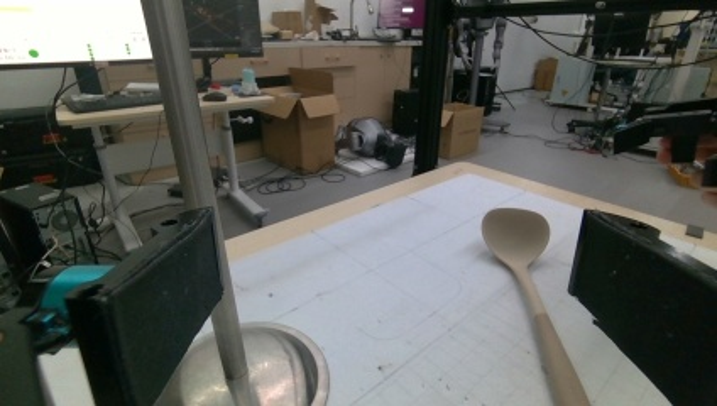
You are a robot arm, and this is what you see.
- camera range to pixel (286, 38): 3.0 m
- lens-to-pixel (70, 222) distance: 1.4 m
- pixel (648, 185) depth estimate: 2.5 m
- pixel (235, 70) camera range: 2.5 m
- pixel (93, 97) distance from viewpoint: 1.5 m
